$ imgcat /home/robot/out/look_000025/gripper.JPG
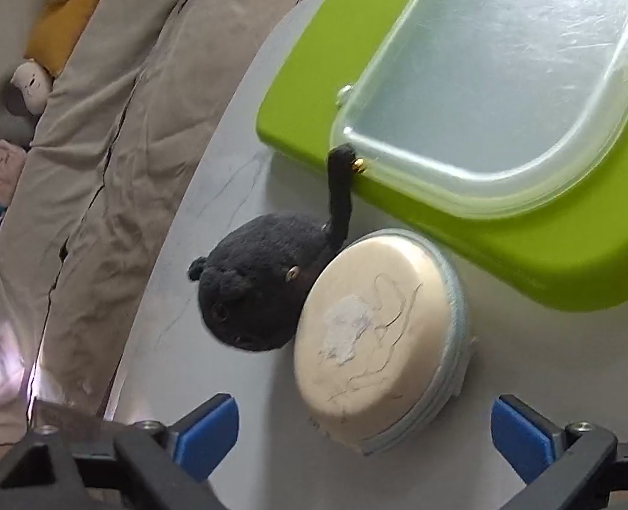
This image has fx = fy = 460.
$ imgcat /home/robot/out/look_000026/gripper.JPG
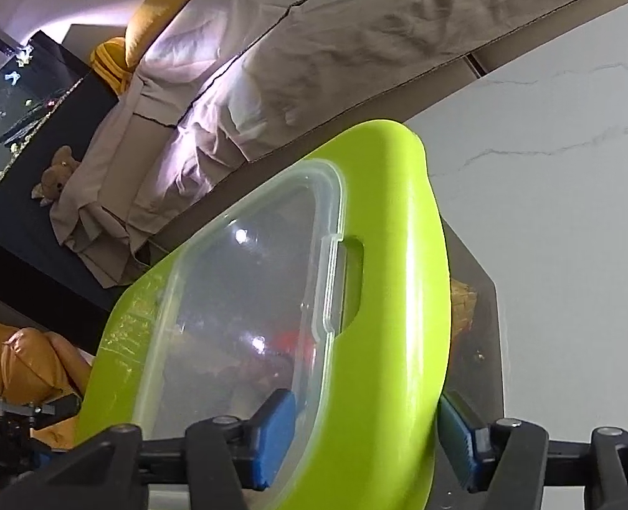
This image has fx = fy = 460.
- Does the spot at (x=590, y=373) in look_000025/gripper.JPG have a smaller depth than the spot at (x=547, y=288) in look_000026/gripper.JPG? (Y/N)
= Y.
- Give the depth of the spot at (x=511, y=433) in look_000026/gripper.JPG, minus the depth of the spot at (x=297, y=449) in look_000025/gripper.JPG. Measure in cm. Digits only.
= -20.5
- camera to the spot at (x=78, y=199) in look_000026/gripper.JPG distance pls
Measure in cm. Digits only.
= 130.4
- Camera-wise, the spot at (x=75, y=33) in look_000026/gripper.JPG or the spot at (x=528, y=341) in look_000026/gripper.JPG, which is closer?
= spot at (x=528, y=341) in look_000026/gripper.JPG
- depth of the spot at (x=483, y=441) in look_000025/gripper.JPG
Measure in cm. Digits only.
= 19.8
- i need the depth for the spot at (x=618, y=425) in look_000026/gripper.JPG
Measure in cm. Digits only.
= 20.2
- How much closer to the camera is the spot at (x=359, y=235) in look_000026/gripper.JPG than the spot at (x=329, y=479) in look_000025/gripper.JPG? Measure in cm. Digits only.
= 8.7
